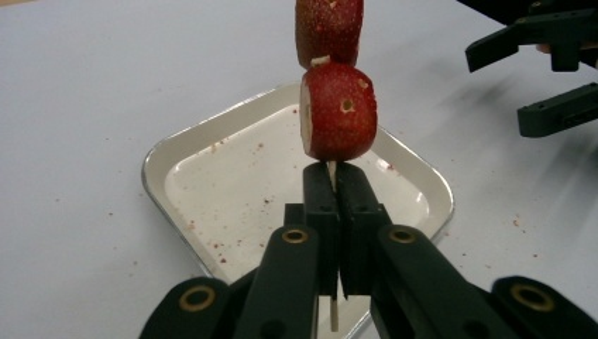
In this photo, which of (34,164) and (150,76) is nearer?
(34,164)

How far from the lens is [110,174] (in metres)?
0.189

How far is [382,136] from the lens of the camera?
0.717 feet

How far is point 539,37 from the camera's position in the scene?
0.772 feet

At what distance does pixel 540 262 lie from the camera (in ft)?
0.630

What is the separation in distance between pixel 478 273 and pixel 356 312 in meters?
0.085

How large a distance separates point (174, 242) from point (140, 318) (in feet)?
0.130

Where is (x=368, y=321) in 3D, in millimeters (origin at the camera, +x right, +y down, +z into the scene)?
(37, 79, 157)

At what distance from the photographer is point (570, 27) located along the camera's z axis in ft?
0.723

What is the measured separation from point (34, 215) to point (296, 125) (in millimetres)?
170

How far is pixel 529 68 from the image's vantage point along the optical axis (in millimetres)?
345

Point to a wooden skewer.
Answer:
(332, 173)

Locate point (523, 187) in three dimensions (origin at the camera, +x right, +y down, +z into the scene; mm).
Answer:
(172, 14, 230)

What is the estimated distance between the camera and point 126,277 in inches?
6.07

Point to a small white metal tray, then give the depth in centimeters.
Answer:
(161, 150), 18.5 centimeters

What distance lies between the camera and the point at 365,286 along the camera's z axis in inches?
2.97

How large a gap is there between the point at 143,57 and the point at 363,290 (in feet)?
0.889

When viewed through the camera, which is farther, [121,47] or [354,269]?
[121,47]

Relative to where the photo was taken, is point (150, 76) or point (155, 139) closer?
point (155, 139)
